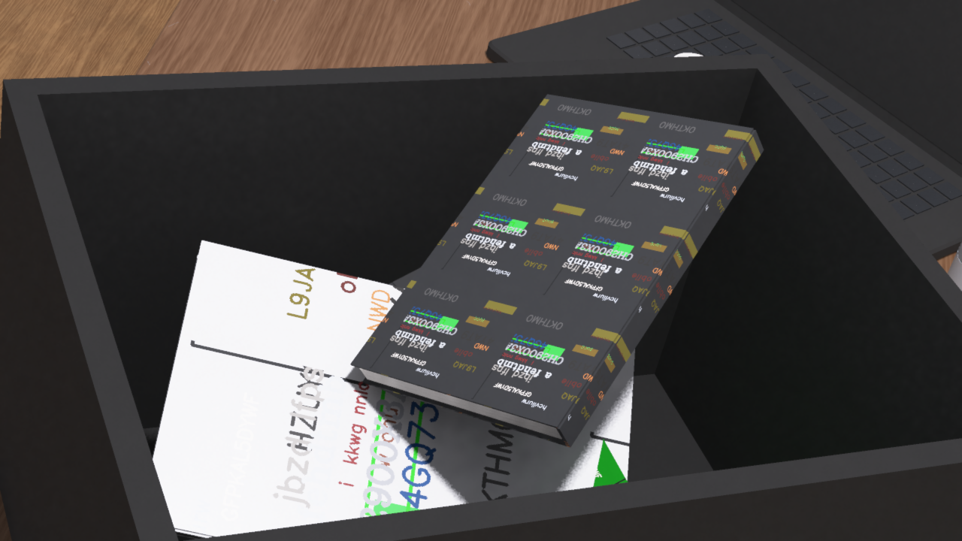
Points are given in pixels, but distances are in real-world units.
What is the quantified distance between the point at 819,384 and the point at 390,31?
534 mm

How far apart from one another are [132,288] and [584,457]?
243 mm

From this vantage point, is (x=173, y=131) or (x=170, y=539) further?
(x=173, y=131)

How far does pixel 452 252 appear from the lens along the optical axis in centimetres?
87.1

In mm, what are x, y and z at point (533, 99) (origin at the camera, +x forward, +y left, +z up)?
(944, -26, 86)

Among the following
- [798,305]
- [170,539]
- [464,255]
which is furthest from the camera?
[798,305]

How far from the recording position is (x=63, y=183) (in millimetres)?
793

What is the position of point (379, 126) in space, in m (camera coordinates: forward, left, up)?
(0.920, 0.050, 0.071)

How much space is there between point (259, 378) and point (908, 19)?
2.292 ft

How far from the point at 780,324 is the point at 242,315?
293mm

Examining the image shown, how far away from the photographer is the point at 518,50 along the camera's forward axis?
1360mm

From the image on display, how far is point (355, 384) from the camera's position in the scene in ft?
2.806

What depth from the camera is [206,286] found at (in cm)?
86.1

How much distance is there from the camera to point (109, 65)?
7.988ft

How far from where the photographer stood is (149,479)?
669 mm

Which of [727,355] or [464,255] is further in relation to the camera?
[727,355]

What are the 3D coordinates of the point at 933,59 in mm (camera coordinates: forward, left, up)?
(1349, -325, 152)

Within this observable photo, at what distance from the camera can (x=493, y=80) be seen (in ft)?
3.041

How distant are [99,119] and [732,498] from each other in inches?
13.48

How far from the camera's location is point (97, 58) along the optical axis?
8.010 feet

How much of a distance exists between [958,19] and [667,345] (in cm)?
39.7

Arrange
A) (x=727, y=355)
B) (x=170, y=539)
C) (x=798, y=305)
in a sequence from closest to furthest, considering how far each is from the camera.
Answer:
(x=170, y=539) → (x=798, y=305) → (x=727, y=355)
